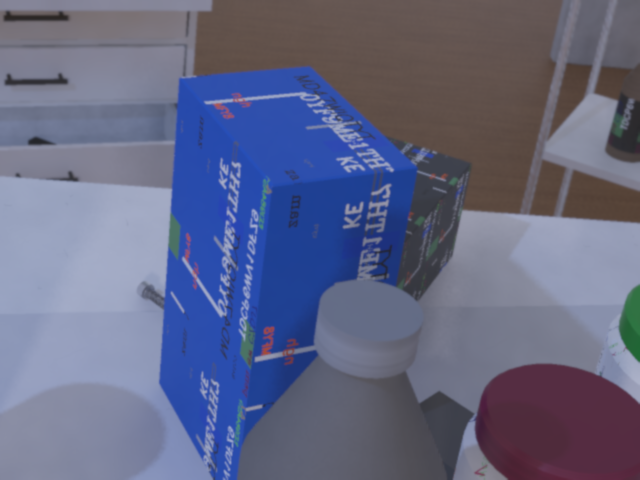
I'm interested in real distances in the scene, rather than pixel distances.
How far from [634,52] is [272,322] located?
10.437 feet

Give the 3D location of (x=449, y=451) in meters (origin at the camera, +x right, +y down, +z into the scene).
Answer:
(0.060, 0.098, 0.549)

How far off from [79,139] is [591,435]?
6.849ft

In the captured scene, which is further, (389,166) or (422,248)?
(422,248)

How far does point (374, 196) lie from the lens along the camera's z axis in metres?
0.474

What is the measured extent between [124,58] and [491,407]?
6.326ft

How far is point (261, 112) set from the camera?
50.0 centimetres

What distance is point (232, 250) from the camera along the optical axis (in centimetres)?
49.3

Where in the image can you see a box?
[266, 241]

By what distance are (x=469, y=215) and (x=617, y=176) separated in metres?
0.894

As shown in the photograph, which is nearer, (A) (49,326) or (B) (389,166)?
(B) (389,166)

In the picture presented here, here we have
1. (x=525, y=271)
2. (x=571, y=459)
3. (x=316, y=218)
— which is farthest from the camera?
(x=525, y=271)

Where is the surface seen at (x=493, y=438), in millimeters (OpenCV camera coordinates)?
(61, 70, 417)

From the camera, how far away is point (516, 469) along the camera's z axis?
411 millimetres

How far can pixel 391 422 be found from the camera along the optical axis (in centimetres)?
34.3

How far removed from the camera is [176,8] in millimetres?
2054

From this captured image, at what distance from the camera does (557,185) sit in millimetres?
2808

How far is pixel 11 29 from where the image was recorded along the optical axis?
216.5cm
